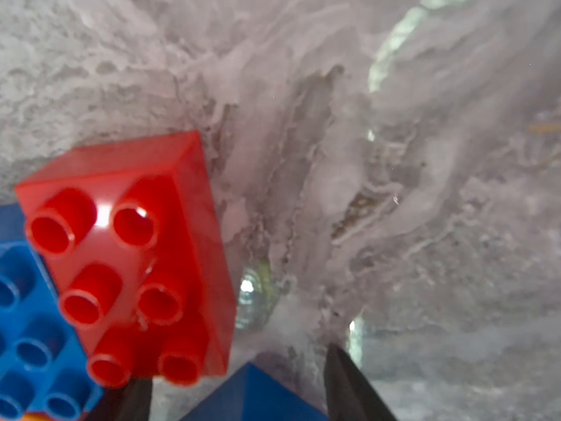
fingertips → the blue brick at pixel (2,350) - 6 centimeters
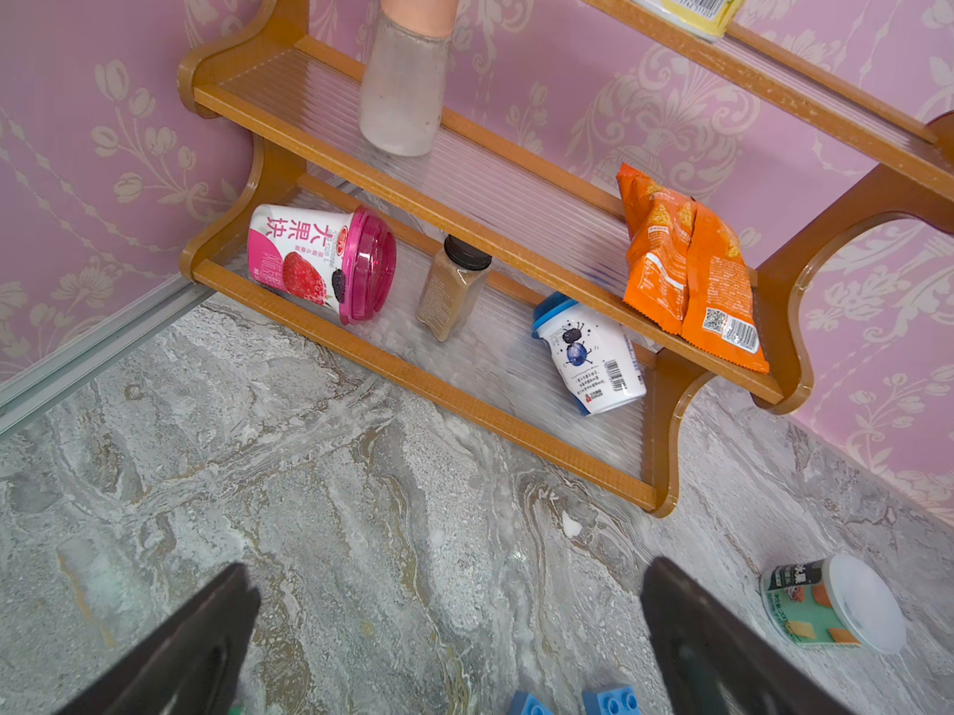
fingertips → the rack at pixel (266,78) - 37 centimeters
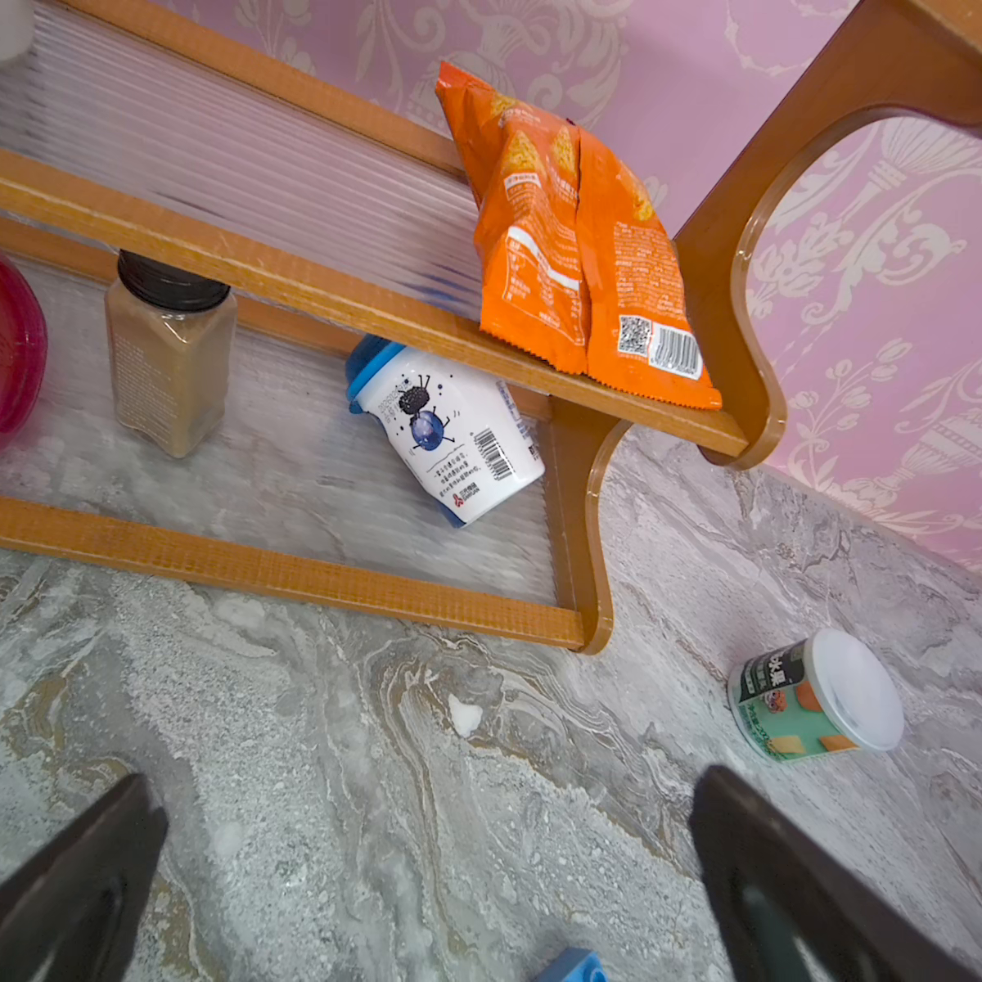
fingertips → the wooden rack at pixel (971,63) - 26 centimeters
